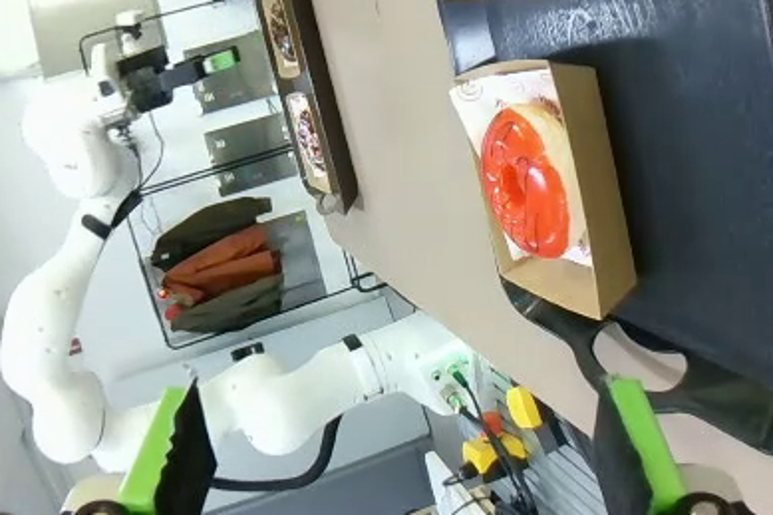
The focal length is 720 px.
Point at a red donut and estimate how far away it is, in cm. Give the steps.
Pixel: (527, 162)
Edges: (514, 105), (544, 257)
Apparent span = sqrt((544 - 514)**2 + (257 - 105)**2) = 155 px
Real span ~ 9.2 cm
Distance = focal length * real span / apparent span = 720 * 9.2 / 155 = 42.7 cm
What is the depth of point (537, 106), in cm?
39.5
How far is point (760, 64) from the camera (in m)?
0.26
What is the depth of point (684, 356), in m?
0.36
